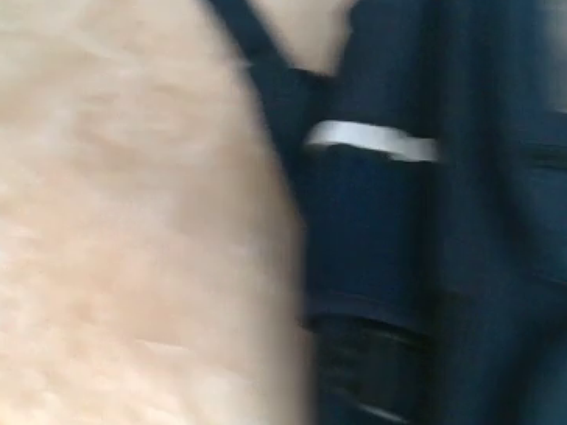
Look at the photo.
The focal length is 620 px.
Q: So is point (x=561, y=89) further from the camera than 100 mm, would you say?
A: Yes.
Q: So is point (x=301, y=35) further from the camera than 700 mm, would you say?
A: No.
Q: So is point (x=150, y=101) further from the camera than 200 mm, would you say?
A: Yes.
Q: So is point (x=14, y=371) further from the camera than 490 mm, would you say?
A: No.
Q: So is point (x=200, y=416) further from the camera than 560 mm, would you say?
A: No.
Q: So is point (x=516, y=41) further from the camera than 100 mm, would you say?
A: Yes.
